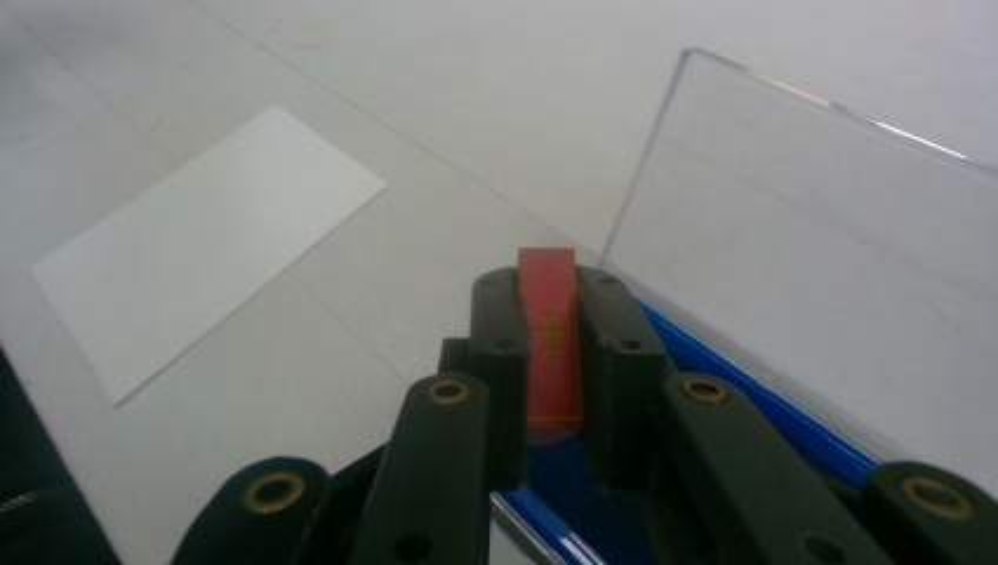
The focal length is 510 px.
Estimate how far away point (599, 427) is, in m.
0.08
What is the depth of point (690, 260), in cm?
21.2
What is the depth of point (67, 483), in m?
0.19
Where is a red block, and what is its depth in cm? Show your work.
Location: (547, 333)
Edges: (545, 249), (556, 442)
Span in pixels = √((556 - 545)² + (442 - 249)²) = 193 px
Actual span ≈ 3.9 cm
Distance = focal length × actual span / span in pixels = 510 × 3.9 / 193 = 10.3 cm
